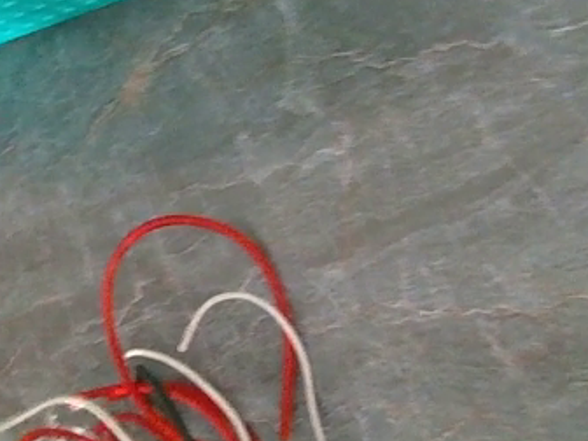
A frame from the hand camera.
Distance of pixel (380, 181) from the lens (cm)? 19.8 centimetres.
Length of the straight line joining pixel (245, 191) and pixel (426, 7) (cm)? approx 7.3 centimetres
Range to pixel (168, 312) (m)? Roughly 0.230 metres.
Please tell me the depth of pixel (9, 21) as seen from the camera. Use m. The camera is 0.235 metres from pixel (9, 21).
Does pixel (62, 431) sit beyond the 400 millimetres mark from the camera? No.
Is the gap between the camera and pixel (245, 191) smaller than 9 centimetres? No.
